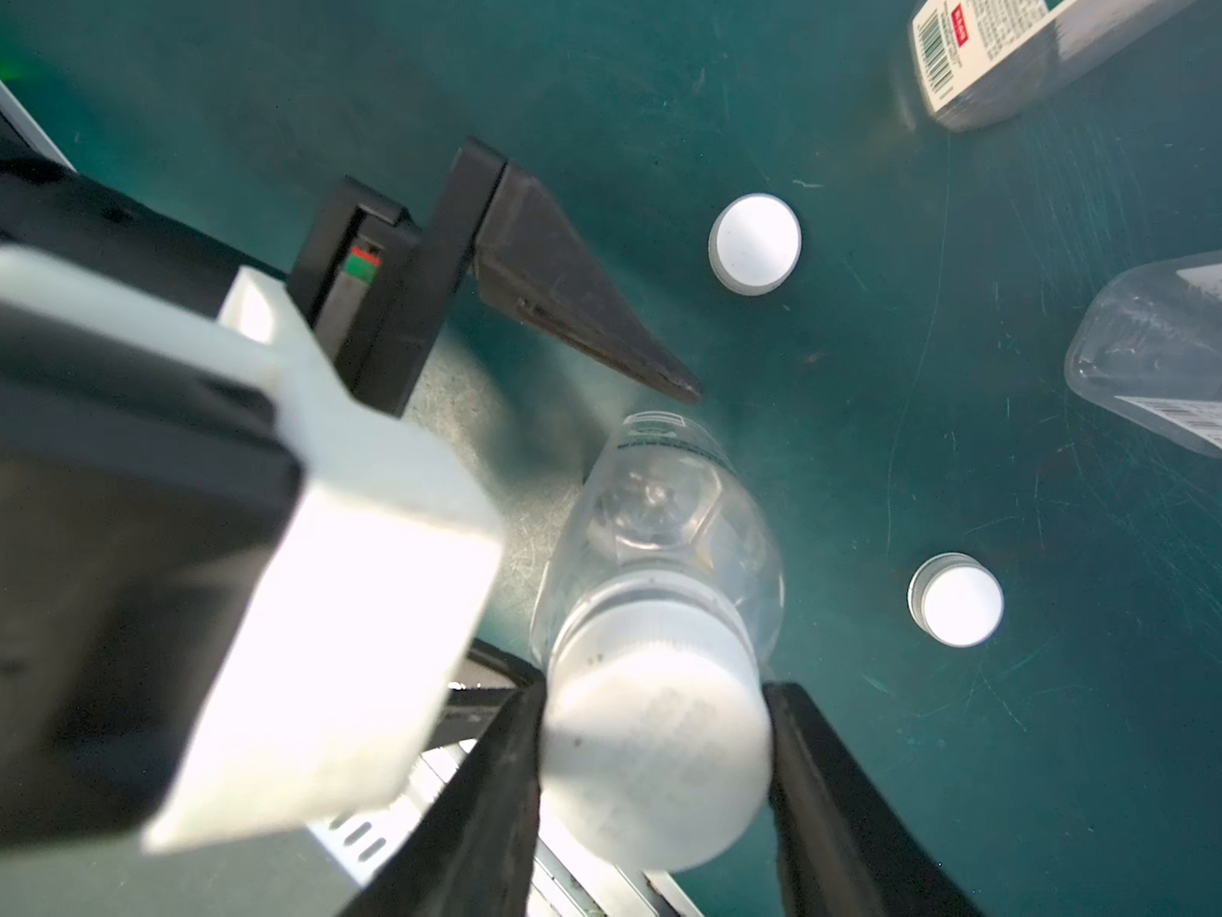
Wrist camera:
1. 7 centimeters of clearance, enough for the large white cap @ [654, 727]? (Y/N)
Y
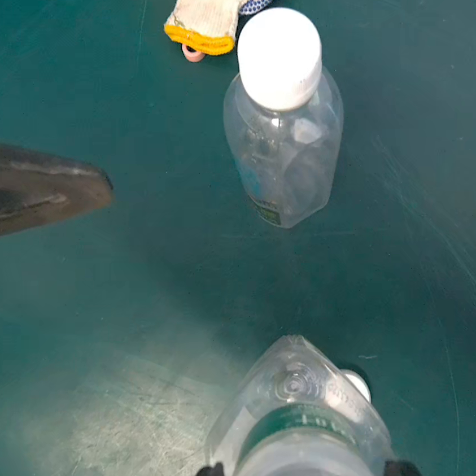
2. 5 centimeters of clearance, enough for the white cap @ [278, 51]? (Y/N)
Y
